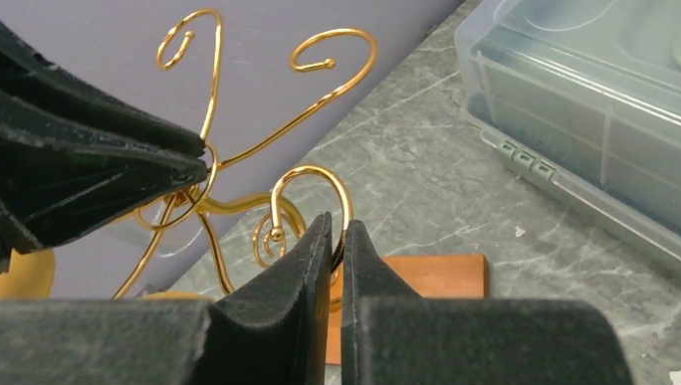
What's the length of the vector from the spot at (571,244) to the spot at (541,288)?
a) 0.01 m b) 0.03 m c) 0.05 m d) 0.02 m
c)

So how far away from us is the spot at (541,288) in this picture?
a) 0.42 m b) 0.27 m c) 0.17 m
a)

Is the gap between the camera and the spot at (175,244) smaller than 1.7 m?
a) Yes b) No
a)

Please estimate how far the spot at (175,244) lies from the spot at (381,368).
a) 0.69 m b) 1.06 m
a)

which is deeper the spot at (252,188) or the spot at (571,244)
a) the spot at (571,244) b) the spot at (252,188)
b)

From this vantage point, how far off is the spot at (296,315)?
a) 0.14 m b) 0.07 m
b)

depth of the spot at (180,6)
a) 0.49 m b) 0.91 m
a)

